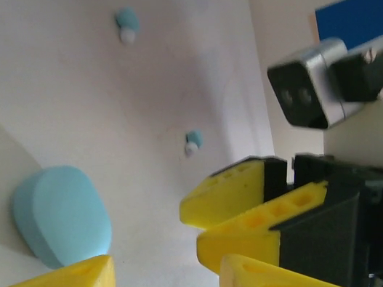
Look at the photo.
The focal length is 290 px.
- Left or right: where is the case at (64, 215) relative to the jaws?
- left
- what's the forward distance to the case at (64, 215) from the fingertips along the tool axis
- ~4.7 centimetres
